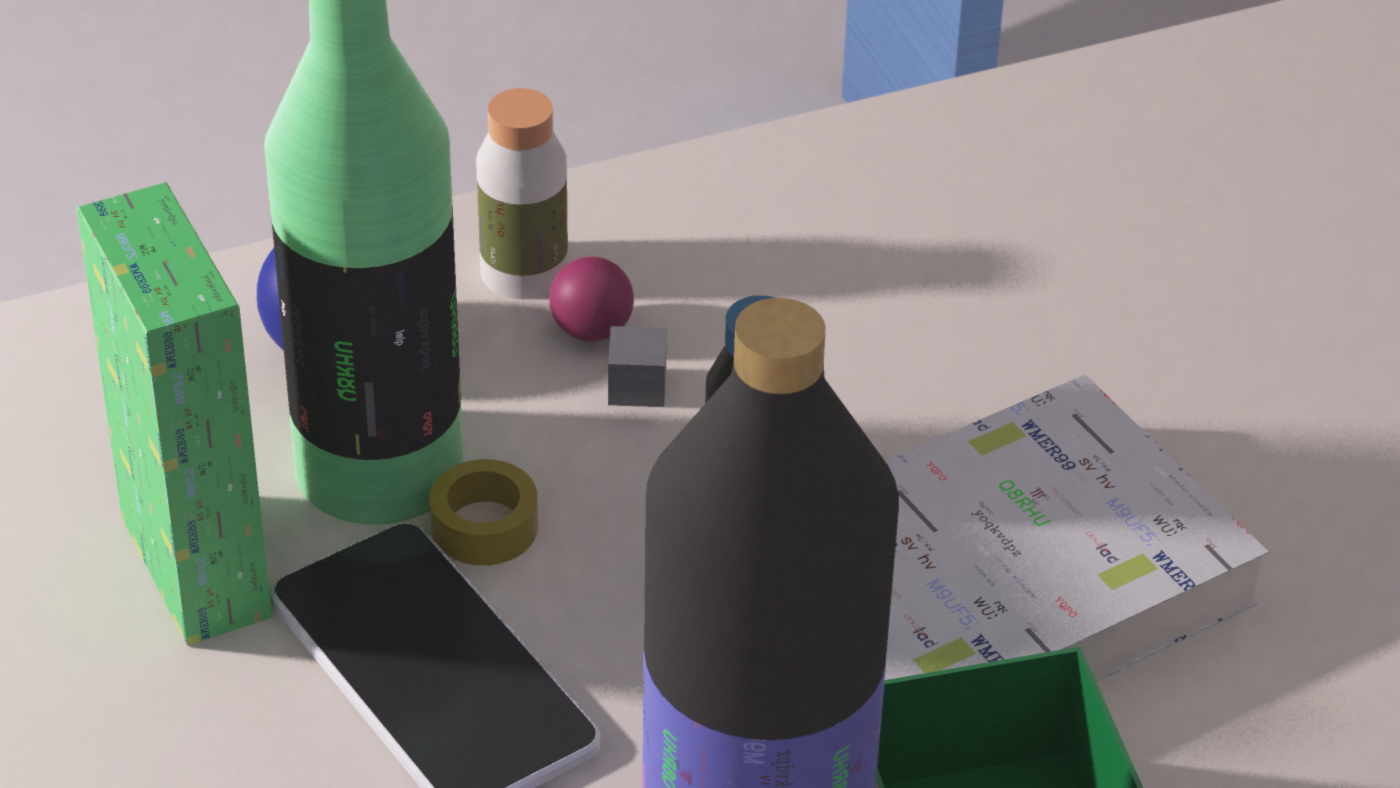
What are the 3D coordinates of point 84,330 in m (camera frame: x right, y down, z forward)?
(-0.290, -0.030, 1.527)

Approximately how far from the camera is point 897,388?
150.8cm

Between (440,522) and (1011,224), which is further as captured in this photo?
(1011,224)

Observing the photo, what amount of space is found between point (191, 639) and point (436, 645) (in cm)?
10.5

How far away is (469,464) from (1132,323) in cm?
33.2

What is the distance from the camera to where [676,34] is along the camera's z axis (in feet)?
10.31

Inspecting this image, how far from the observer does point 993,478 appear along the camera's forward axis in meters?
1.42

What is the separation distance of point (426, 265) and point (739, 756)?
29.8 cm

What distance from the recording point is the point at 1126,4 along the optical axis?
319.2 cm

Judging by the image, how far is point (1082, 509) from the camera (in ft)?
4.61

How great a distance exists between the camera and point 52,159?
298.4 cm

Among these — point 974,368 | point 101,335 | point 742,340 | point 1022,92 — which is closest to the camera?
point 742,340

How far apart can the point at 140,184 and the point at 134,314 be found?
1.72 meters

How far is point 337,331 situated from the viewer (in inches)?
53.53

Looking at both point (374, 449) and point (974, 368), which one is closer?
point (374, 449)

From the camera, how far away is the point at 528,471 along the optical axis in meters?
1.46

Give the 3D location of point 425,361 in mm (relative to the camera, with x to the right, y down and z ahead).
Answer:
(-117, -14, 1384)

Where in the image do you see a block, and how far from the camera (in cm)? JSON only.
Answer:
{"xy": [637, 366], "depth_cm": 147.9}
